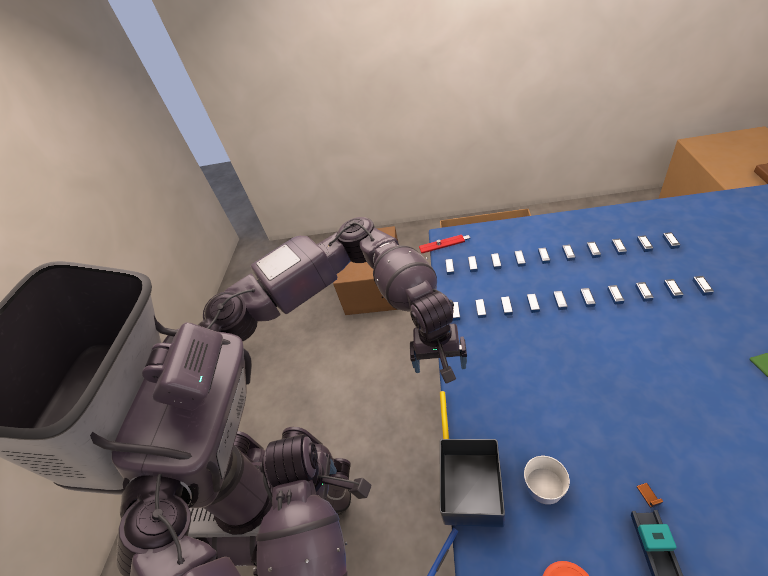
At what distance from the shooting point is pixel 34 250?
1659mm

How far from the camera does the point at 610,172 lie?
275.9 cm

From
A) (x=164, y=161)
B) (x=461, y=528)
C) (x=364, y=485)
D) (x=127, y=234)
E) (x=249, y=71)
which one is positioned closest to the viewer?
(x=364, y=485)

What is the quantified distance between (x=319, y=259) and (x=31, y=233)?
1.377m

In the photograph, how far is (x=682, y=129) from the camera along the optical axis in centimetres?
254.3

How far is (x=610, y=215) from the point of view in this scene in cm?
163.0

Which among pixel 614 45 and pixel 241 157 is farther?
pixel 241 157

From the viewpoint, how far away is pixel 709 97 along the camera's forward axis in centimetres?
240.7

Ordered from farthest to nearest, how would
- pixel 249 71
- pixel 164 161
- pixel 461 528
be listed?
pixel 164 161 > pixel 249 71 > pixel 461 528

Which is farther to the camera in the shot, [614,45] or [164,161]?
[164,161]

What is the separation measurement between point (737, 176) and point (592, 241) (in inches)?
46.65

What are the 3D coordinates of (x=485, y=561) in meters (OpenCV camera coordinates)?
(0.224, 0.604, 0.935)

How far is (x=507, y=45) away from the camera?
2242 mm

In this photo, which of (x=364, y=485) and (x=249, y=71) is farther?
(x=249, y=71)

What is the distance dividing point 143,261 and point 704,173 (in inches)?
117.04

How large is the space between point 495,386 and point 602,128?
2.074 meters

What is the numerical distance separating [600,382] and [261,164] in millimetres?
2388

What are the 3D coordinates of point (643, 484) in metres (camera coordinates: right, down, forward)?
(0.598, 0.453, 0.976)

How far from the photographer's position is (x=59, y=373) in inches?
34.69

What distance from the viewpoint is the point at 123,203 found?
7.072 feet

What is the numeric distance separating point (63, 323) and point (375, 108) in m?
2.069

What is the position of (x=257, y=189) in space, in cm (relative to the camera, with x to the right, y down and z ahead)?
(-87.1, -67.8, 291.8)

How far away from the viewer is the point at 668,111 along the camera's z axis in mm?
2469
